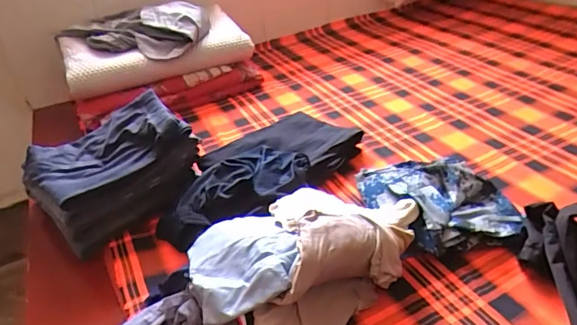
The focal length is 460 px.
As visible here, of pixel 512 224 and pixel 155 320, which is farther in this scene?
pixel 512 224

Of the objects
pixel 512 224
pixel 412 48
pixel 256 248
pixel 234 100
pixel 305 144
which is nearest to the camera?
pixel 256 248

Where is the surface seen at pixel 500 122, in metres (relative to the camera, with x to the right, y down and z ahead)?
(0.550, -0.105, 1.186)

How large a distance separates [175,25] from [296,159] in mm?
634

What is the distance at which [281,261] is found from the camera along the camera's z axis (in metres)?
0.68

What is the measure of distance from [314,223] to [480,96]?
32.39 inches

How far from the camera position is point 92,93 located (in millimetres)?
1326

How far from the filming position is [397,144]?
1.15m

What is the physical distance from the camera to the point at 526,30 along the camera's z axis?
1.61 metres

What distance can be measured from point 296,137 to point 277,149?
72mm

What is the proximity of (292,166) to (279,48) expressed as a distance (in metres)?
0.86

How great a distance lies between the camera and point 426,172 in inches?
37.41

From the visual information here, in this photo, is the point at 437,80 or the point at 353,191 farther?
the point at 437,80

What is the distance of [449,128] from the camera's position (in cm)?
117.3

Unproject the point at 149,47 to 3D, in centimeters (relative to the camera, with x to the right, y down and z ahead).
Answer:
(-41.2, -34.0, 135.5)

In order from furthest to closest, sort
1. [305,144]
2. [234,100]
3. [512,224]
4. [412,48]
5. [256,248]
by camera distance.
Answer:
[412,48]
[234,100]
[305,144]
[512,224]
[256,248]

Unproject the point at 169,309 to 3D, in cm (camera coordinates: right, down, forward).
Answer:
(-19.1, 23.6, 73.3)

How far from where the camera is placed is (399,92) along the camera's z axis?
136.3 cm

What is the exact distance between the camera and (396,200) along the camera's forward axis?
2.935 ft

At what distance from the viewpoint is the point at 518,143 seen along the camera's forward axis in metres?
1.10

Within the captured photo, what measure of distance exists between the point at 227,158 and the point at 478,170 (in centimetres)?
56.8

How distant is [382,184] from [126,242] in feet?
1.75

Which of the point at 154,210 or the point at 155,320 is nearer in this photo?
the point at 155,320
